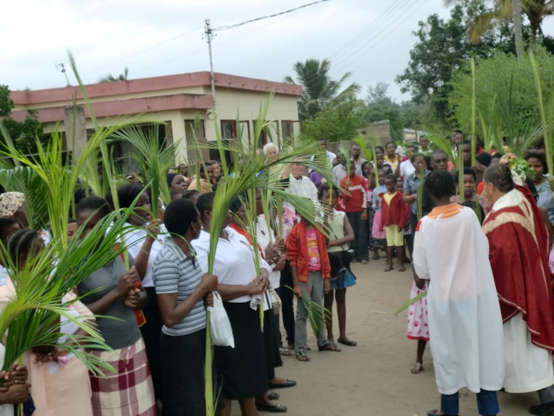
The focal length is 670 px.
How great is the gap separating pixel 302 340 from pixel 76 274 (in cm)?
390

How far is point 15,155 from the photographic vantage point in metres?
3.85

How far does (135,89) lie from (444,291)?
1802 cm

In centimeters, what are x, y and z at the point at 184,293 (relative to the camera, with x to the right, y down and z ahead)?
(-56, 52, 406)

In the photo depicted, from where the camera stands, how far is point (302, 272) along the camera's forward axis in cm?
645

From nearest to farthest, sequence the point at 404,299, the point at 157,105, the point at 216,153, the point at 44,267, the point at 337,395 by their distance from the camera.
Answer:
the point at 44,267
the point at 337,395
the point at 404,299
the point at 216,153
the point at 157,105

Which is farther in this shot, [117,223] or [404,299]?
[404,299]

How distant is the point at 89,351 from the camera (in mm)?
3830

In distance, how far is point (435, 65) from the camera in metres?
29.5

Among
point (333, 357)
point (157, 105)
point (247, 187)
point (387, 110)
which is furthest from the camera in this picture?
point (387, 110)

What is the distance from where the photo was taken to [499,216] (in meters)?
4.98

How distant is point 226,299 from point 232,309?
18 cm

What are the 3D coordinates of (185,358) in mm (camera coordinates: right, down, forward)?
(-557, 914, 4066)

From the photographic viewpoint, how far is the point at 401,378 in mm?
5934

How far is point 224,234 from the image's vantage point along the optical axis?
472 centimetres

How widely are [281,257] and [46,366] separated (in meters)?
2.57

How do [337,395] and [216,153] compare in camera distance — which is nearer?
[337,395]

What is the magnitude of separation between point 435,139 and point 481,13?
23.1 metres

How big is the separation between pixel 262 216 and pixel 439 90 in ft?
75.6

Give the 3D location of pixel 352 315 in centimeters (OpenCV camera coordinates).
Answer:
(93, 132, 821)

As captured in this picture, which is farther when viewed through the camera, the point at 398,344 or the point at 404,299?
the point at 404,299

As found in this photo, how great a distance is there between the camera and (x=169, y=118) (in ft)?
62.7

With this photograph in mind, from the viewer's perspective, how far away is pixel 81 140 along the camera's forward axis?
878 centimetres
